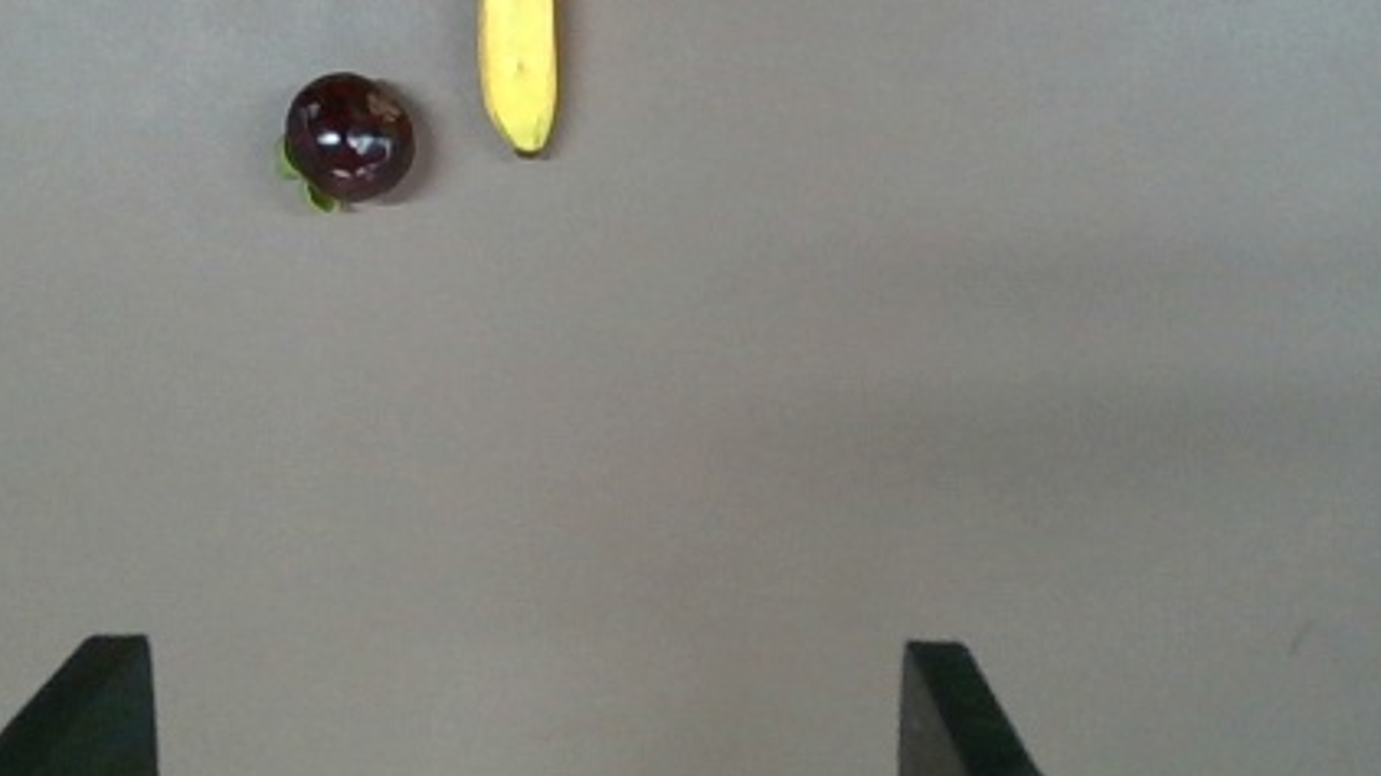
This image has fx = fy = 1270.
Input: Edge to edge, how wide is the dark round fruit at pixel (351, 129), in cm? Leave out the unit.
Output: 5.8
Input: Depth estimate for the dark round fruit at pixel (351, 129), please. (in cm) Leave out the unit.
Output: 58.0
